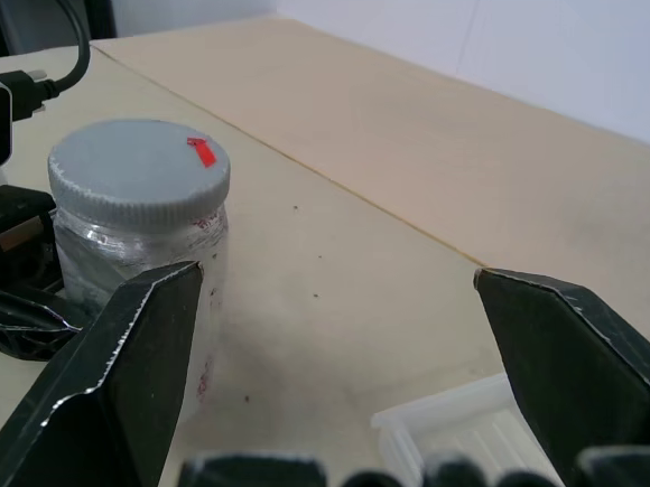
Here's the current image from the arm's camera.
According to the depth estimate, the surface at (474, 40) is 0.665 m from the camera.
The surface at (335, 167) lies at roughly 0.415 m from the camera.
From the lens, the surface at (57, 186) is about 0.125 m away.
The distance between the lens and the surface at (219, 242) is 0.146 m.
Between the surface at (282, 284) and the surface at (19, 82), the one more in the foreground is the surface at (19, 82).
